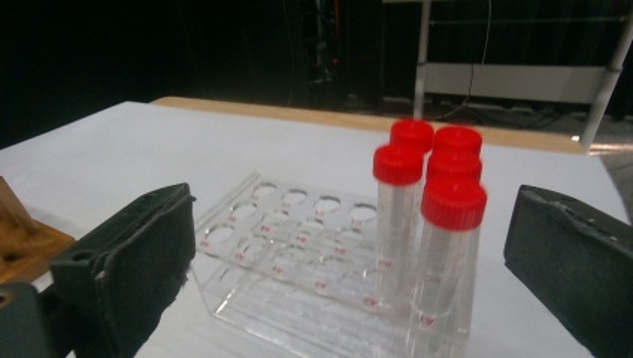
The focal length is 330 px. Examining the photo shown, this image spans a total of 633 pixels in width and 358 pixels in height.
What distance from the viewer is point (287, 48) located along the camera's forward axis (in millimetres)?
1528

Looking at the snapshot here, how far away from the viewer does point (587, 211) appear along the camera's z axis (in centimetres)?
7.1

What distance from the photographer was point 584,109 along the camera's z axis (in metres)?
1.776

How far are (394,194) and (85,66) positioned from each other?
1342mm

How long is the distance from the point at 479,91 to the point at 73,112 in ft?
5.618

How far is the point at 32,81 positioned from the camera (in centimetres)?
96.9

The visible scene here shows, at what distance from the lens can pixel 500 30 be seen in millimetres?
1634

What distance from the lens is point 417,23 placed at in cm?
192.3

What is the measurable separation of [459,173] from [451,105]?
7.057ft

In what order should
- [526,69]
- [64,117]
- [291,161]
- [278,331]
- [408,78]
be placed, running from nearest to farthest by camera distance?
[278,331], [291,161], [64,117], [526,69], [408,78]

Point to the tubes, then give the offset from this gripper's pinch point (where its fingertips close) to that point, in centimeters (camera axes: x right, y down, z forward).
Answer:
[432, 208], offset (3.1, 0.2, 0.0)

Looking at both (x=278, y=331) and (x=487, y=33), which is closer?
(x=278, y=331)

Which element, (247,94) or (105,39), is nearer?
(105,39)

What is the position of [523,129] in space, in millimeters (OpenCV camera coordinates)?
(1110, -269, 1716)

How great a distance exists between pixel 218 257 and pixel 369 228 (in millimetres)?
85

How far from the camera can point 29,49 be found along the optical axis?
952mm

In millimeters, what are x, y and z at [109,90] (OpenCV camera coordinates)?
(-778, -338, 1218)

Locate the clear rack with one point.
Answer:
(284, 246)

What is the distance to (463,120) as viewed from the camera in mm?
1876
